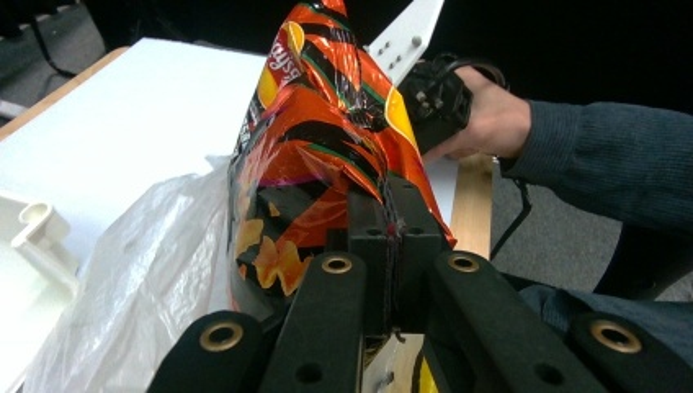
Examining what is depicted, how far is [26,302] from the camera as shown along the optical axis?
0.913 ft

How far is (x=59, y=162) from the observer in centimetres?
38.1

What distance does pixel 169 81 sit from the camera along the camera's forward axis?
48.2cm

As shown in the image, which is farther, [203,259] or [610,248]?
[610,248]

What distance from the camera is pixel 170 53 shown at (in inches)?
20.83

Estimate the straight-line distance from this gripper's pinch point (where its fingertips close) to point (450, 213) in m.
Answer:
0.253

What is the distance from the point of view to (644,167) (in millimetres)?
303

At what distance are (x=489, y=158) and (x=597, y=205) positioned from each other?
0.120m

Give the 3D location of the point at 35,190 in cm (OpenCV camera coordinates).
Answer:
(-31.4, -0.6, 35.5)

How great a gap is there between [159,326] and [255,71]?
1.187ft

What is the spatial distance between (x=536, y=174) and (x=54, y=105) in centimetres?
56.9

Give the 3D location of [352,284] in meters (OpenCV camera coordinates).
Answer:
(0.001, 0.017, 0.069)

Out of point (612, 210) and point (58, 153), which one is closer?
point (612, 210)

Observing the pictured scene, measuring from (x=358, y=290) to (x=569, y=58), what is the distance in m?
1.330

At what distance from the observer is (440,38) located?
3.782ft

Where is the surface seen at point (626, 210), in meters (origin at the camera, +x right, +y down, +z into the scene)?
(0.260, 0.012, 0.326)

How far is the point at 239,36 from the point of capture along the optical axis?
1387mm

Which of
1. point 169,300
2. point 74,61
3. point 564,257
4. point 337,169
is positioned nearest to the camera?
point 337,169

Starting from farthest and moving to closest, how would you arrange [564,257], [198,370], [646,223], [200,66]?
[564,257]
[200,66]
[646,223]
[198,370]

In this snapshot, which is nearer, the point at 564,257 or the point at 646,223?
the point at 646,223

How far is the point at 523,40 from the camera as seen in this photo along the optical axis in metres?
1.097

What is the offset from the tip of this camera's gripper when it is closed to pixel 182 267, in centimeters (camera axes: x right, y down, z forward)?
(-14.4, 5.6, 17.7)

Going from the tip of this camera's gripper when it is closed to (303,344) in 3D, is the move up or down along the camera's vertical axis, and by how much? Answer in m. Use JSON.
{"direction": "down", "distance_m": 0.021}

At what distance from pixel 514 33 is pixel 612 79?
35.9 centimetres

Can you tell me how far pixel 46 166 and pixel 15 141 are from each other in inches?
2.70

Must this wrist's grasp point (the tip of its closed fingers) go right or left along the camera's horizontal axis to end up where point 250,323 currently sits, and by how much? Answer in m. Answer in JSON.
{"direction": "left", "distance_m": 0.026}

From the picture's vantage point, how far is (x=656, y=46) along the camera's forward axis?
1034 millimetres
